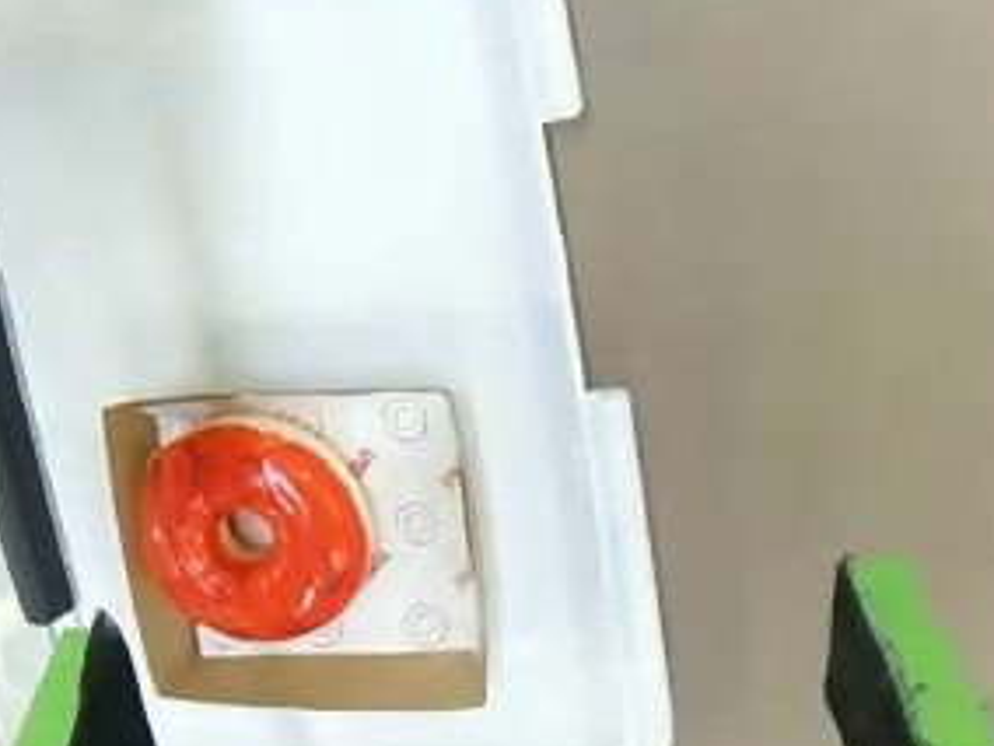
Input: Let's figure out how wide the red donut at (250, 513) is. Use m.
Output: around 0.086 meters
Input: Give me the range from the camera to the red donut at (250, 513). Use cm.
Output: around 46.6 centimeters
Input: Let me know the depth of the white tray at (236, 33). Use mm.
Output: around 458 millimeters
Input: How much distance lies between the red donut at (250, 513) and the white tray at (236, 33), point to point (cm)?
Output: around 17.7 centimeters
